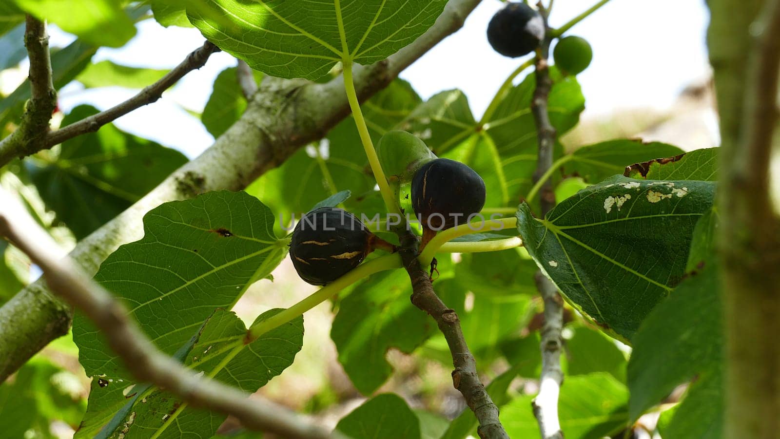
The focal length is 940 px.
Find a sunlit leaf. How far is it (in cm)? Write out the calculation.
Position in the image: (618, 245)
Opposite edges: (547, 274), (712, 202)
Apparent size = √((712 − 547)² + (274 − 202)²) = 180 px
Physical size ≈ 8.3 cm
Distance from the camera = focal length × physical size ÷ apparent size = 940 × 8.3 ÷ 180 = 43.3 cm
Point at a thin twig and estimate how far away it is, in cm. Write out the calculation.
Position in the image: (136, 100)
Opposite edges: (48, 146), (218, 50)
Apparent size = √((218 − 48)² + (146 − 50)²) = 195 px
Physical size ≈ 9.9 cm
Distance from the camera = focal length × physical size ÷ apparent size = 940 × 9.9 ÷ 195 = 47.7 cm
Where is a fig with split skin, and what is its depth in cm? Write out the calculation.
Position in the image: (331, 245)
Opposite edges: (290, 256), (389, 242)
Apparent size = √((389 − 290)² + (256 − 242)²) = 100 px
Physical size ≈ 4.8 cm
Distance from the camera = focal length × physical size ÷ apparent size = 940 × 4.8 ÷ 100 = 45.1 cm
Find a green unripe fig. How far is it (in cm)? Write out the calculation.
Position in the image: (402, 154)
Opposite edges: (377, 150), (435, 158)
Apparent size = √((435 − 377)² + (158 − 150)²) = 59 px
Physical size ≈ 3.0 cm
Distance from the camera = focal length × physical size ÷ apparent size = 940 × 3.0 ÷ 59 = 47.8 cm
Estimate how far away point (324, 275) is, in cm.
44.7
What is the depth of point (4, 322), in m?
0.496
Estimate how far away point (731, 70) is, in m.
0.257
